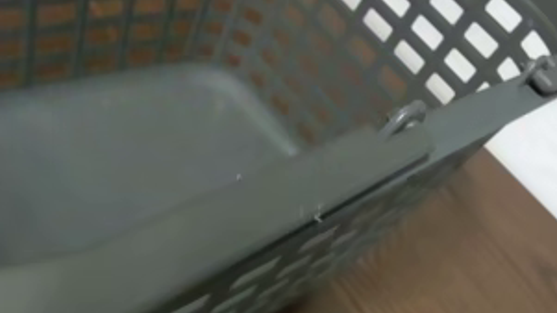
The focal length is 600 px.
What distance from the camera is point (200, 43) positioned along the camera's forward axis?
531 millimetres

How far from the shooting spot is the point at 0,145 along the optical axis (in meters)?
0.422

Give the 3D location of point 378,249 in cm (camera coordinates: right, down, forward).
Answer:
(9.1, 8.4, 53.2)

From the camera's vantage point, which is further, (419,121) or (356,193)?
(419,121)

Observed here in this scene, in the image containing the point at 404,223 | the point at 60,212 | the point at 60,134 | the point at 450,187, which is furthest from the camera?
the point at 450,187

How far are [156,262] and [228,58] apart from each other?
17.00 inches

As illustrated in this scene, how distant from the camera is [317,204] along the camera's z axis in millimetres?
142

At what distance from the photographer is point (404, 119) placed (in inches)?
6.58

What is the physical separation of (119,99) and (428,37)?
239 millimetres

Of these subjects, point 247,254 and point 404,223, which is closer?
point 247,254

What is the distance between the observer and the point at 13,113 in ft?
1.450

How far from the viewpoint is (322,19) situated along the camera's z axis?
1.555 feet

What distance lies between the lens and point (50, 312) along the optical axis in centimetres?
11.0

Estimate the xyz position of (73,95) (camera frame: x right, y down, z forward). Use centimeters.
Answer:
(-15.0, -4.4, 47.1)

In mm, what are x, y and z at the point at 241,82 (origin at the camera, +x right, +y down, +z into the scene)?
(-30, -64, 541)

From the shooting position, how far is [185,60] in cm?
53.2

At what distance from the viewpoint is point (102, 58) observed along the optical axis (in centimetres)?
48.2

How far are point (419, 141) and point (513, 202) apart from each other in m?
0.561

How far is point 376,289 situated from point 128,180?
8.58 inches

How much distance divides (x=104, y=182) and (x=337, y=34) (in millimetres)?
202

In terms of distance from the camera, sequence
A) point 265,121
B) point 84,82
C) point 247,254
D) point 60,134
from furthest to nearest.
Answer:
1. point 265,121
2. point 84,82
3. point 60,134
4. point 247,254

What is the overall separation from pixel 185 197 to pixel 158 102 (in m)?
0.094

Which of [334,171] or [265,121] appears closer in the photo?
[334,171]
